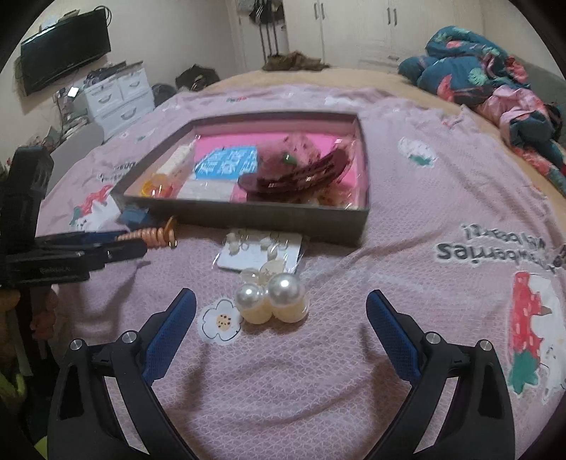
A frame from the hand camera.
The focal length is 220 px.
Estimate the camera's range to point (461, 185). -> about 195 millimeters
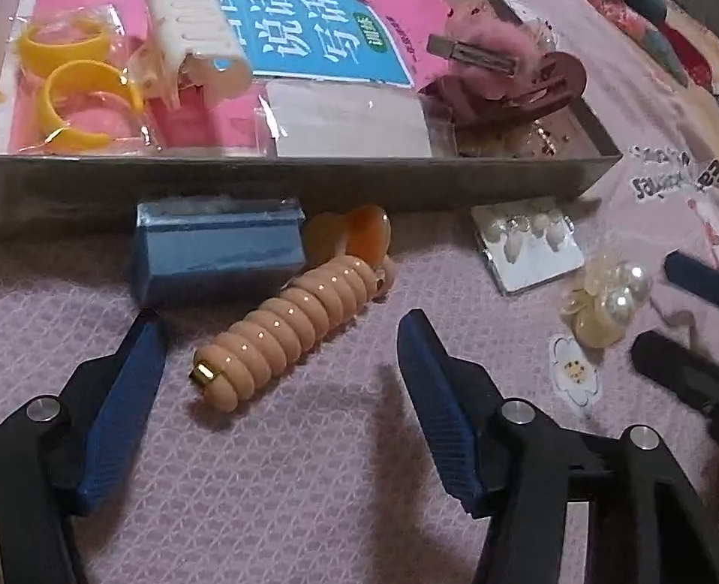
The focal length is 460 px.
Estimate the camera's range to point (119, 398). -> about 80 millimeters
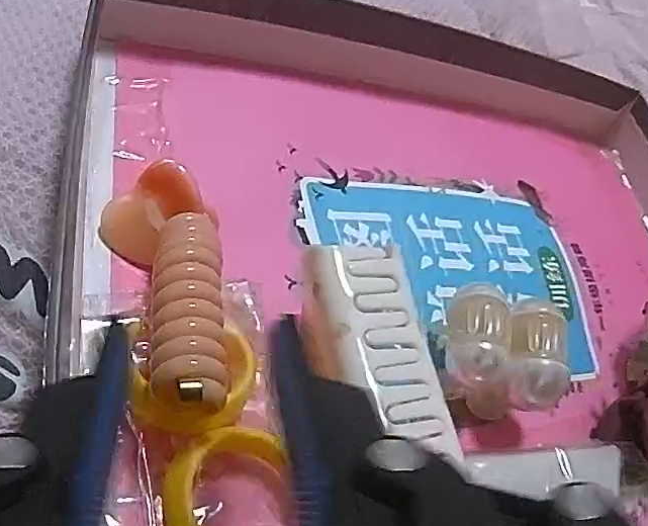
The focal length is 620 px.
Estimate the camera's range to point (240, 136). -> about 225 millimeters
